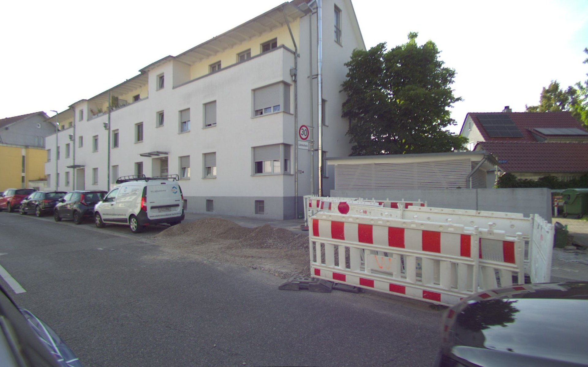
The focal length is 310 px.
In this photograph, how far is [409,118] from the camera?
14704 millimetres

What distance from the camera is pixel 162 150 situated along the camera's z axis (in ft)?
64.4

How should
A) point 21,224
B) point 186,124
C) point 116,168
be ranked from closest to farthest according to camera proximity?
point 21,224
point 186,124
point 116,168

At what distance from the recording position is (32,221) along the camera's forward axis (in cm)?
1482

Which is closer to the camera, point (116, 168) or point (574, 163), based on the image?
point (574, 163)

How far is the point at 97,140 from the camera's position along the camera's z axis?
26.0 meters

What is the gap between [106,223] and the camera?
11.6 meters

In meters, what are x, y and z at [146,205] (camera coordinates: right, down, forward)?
(-4.73, 0.75, 10.12)

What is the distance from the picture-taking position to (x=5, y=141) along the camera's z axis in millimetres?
40521

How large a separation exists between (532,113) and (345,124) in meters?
23.6

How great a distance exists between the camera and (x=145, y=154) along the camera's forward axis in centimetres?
2011

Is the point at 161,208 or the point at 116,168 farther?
the point at 116,168

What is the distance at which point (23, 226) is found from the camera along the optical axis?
43.4 feet

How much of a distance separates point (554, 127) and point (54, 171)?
164 feet

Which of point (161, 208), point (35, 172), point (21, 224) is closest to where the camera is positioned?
point (161, 208)

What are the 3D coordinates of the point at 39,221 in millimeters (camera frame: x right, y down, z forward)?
(-12263, 1861, 14980)

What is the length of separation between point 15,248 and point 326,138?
13066 mm

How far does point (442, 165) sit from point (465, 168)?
2.25 ft

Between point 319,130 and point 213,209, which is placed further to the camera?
point 213,209

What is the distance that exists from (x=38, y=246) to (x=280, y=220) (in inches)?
319

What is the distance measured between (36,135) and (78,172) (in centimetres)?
2268

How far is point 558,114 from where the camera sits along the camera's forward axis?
97.9ft

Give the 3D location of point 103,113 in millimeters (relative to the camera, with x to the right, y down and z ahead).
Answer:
(-17285, -6271, 28336)
